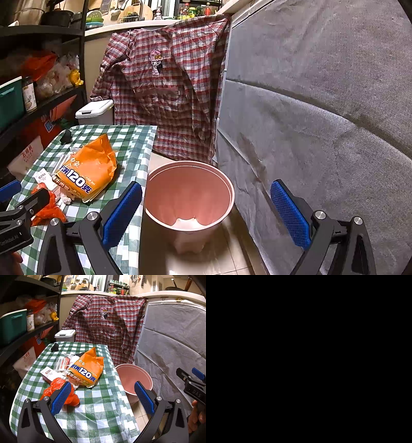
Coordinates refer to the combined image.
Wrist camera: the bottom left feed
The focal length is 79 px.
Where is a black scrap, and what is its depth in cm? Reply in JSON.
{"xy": [54, 348], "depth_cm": 45.1}
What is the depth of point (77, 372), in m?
0.252
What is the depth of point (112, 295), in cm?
69.7
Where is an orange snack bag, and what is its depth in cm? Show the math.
Position in the image: (87, 370)
Endpoints: (77, 360), (100, 376)
Apparent size = sqrt((100 - 77)**2 + (376 - 360)**2) = 28 px
True size ~ 10.8 cm
Distance = focal length * true size / apparent size = 79 * 10.8 / 28 = 30.5 cm
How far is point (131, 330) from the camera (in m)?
0.593
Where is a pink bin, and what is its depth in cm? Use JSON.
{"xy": [134, 379], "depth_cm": 53.4}
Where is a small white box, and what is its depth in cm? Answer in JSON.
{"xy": [51, 375], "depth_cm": 25.1}
